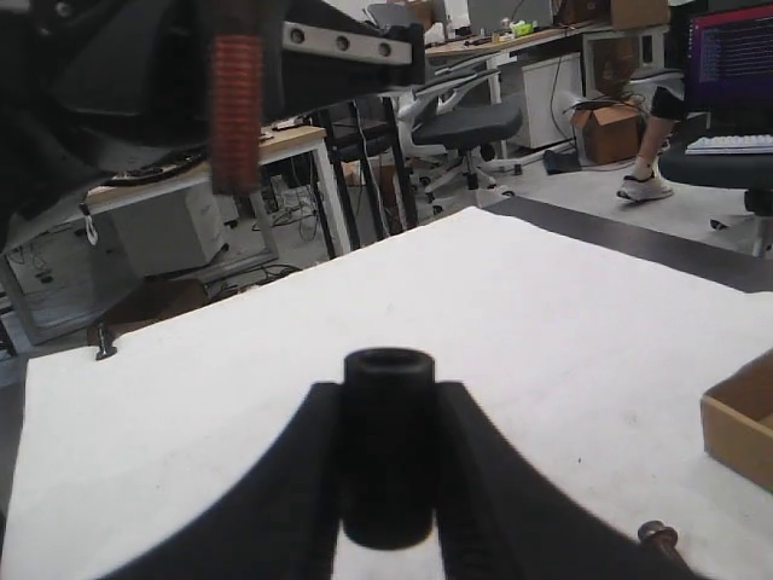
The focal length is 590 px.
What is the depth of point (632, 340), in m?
0.478
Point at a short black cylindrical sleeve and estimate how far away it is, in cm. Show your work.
Location: (388, 448)
Endpoints: (389, 347), (389, 550)
Apparent size = 550 − 347 = 203 px
Actual size ≈ 3.5 cm
Distance = focal length × actual size / apparent size = 590 × 3.5 / 203 = 10.2 cm
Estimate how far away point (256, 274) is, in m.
2.804
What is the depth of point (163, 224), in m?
2.907
